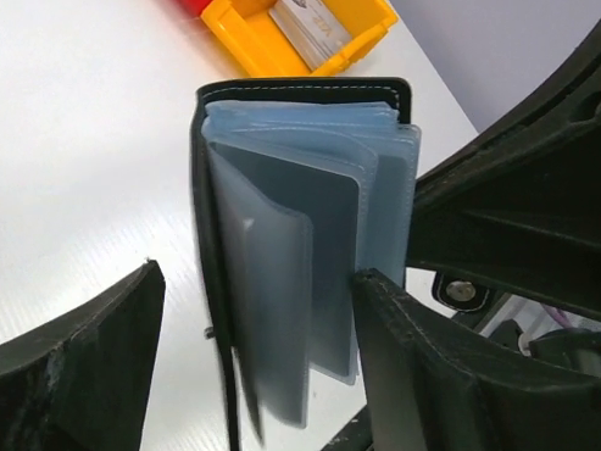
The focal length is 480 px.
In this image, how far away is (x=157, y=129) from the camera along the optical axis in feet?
1.322

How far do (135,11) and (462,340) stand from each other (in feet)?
1.489

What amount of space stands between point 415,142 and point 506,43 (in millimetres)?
582

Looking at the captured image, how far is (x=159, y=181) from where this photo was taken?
0.386 metres

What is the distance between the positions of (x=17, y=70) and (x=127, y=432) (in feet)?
1.146

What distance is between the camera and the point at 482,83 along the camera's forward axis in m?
0.667

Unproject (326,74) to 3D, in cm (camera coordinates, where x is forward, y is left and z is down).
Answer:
(44.6, -2.4, -14.1)

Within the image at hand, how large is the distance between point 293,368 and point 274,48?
1.410ft

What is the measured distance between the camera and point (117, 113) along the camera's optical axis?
1.276 ft

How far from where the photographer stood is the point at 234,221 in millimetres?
140

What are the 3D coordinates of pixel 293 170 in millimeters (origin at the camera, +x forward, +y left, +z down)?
(140, 2, -16)

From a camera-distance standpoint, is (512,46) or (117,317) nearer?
(117,317)

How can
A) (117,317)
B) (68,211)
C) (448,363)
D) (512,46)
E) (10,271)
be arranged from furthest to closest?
(512,46) > (68,211) > (10,271) > (117,317) > (448,363)

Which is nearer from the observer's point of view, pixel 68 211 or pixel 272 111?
pixel 272 111

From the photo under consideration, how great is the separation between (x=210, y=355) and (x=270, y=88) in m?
0.255

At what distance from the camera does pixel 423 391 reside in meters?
0.080

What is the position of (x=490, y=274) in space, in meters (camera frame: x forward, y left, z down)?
(0.157, -0.061, 0.016)

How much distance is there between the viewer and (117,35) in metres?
0.416

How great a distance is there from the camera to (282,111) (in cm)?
14.8

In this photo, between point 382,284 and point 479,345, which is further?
point 382,284

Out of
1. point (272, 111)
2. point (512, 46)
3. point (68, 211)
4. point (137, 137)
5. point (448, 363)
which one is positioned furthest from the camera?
point (512, 46)

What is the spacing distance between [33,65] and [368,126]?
336mm

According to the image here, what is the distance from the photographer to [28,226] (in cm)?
32.1
